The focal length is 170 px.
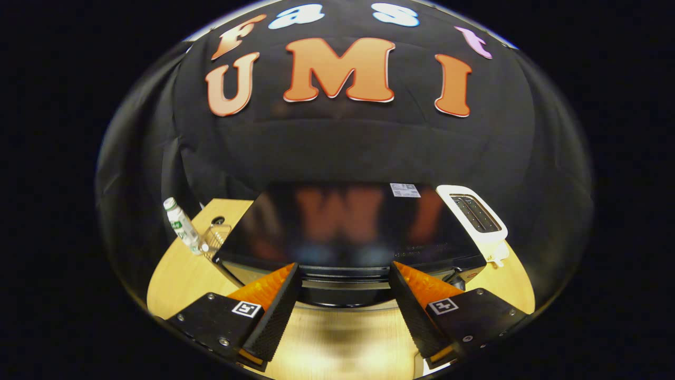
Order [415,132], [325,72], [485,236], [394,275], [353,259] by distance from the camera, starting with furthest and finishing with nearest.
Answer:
[415,132], [325,72], [485,236], [353,259], [394,275]

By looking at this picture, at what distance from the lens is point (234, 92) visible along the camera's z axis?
1.422 feet

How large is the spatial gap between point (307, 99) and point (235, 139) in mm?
334

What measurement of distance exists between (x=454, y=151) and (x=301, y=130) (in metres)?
0.55

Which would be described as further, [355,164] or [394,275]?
[355,164]

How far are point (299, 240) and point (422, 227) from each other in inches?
5.57

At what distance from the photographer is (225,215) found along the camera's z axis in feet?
1.51

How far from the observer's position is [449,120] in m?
0.46

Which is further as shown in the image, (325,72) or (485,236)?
(325,72)

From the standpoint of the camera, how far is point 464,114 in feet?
1.41

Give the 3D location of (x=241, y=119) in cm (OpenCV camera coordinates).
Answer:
(-37.7, -33.3, 50.0)

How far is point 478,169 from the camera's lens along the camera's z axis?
0.53 m

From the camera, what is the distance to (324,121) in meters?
0.50

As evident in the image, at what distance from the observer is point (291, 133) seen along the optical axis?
530 mm

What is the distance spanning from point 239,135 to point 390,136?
55.1 centimetres

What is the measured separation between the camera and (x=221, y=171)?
636 mm

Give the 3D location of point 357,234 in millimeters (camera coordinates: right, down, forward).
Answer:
(16, 45, 181)
